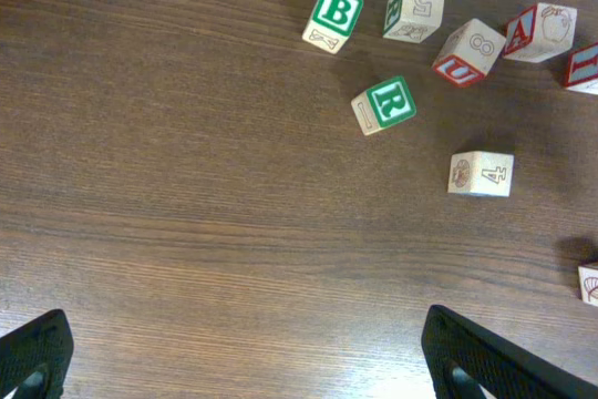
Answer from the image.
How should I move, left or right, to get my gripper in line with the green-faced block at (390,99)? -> Right
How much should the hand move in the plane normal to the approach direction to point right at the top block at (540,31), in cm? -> Right: 21.2 cm, up: 6.9 cm
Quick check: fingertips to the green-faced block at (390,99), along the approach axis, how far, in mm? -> 188 mm
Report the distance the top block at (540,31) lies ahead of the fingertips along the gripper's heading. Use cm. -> 21.6 cm
